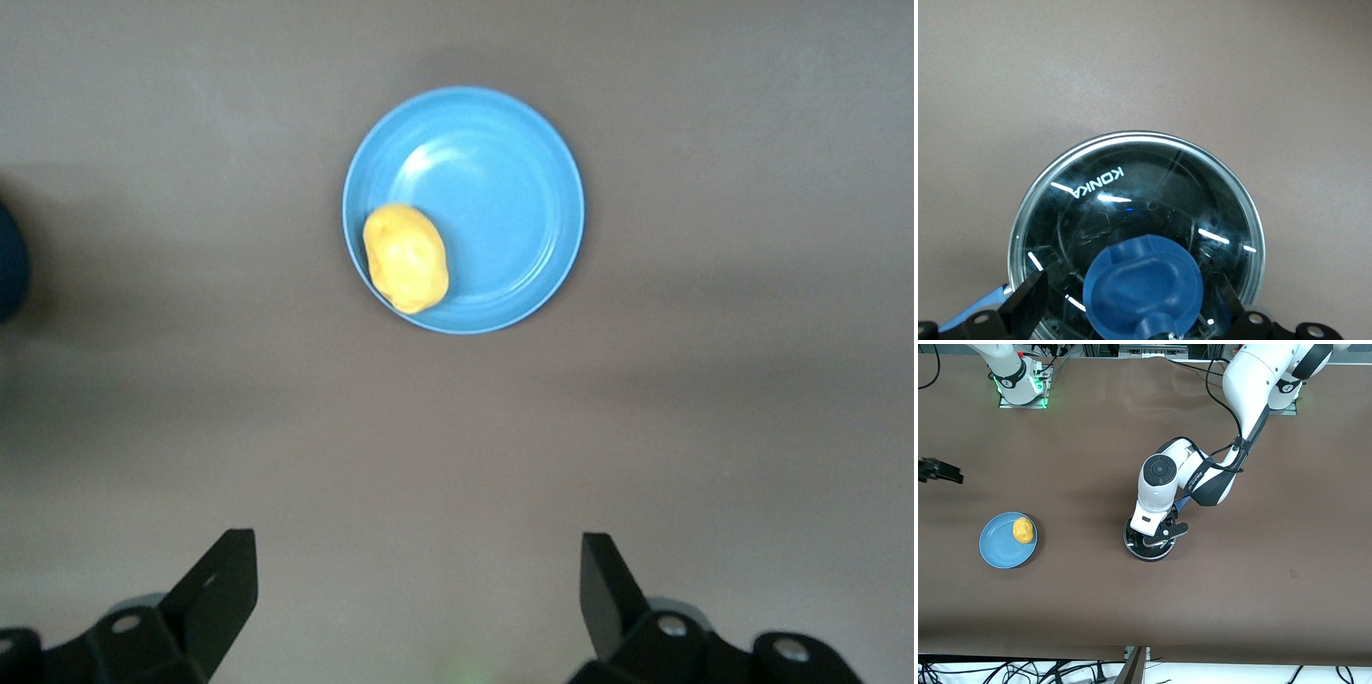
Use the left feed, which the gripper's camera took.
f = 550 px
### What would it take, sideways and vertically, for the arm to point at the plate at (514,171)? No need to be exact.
59 mm to the right / 168 mm up

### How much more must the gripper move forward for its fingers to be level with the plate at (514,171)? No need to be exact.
roughly 315 mm

